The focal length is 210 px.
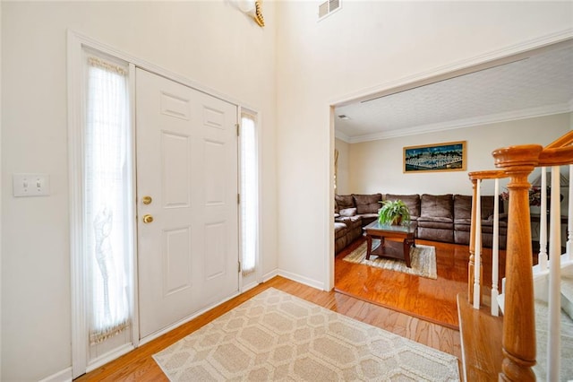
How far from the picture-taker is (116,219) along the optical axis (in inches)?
58.3

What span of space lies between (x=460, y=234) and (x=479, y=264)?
3.21m

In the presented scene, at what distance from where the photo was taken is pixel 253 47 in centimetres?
246

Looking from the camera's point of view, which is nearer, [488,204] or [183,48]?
[183,48]

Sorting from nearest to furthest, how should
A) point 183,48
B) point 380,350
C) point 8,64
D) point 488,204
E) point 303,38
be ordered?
point 8,64, point 380,350, point 183,48, point 303,38, point 488,204

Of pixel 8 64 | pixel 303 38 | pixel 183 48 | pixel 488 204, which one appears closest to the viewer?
pixel 8 64

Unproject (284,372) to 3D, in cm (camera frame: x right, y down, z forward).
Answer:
(-1, 115, 133)

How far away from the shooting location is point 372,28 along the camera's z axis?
82.7 inches

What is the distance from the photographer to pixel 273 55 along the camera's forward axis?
276 centimetres

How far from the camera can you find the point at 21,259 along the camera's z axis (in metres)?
1.13

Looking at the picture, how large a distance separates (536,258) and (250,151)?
172 inches

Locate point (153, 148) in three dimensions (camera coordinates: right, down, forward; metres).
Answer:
(-1.02, -0.33, 1.62)

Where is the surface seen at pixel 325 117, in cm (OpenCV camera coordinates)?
(44, -83, 239)

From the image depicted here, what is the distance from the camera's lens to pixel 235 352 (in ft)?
4.89

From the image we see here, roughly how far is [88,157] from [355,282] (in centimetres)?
277

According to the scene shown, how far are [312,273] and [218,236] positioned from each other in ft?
3.84

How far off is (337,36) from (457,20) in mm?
1077

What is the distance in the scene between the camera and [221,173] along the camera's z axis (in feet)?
6.88

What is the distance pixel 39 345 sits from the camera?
118cm

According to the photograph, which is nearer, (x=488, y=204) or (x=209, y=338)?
(x=209, y=338)

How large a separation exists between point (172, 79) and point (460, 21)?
2.36 meters

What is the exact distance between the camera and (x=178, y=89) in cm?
177

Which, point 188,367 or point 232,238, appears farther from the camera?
point 232,238
